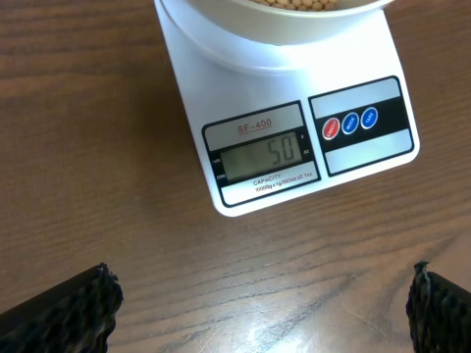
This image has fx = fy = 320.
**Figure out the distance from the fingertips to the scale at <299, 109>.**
approx 14.1 cm

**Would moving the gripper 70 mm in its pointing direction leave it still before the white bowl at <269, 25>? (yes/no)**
Yes

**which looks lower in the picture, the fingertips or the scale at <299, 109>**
The fingertips are lower in the picture.

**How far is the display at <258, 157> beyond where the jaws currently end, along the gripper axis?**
The display at <258, 157>: 12.1 cm.

